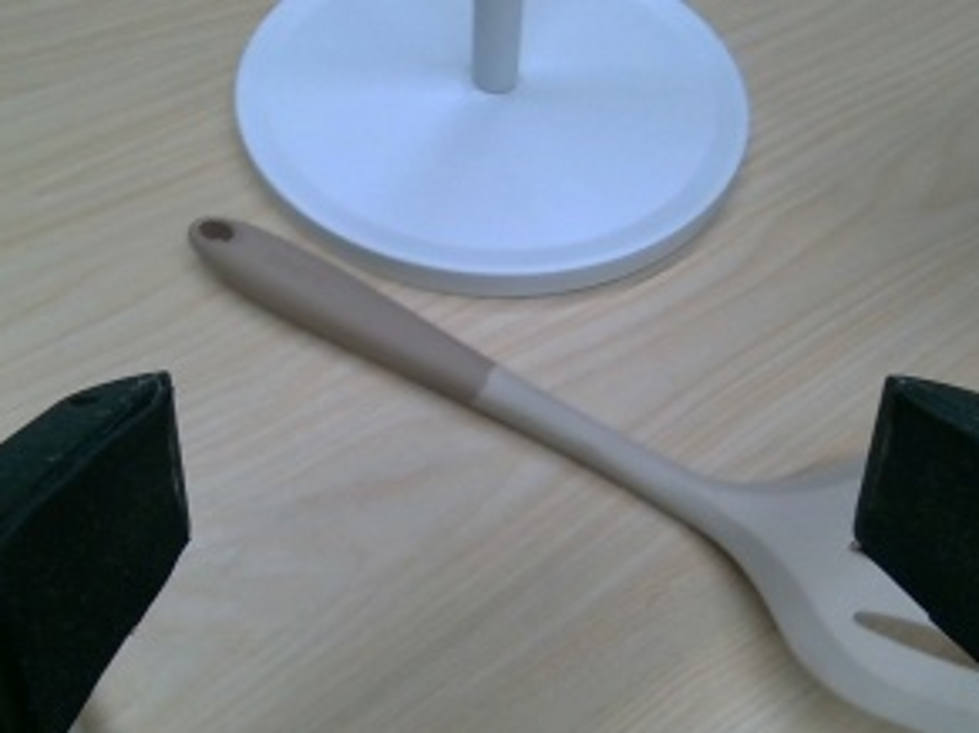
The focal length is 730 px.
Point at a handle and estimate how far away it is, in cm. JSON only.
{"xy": [274, 274], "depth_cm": 24.2}
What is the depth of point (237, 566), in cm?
20.9
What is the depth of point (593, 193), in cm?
27.3
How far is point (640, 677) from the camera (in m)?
0.198
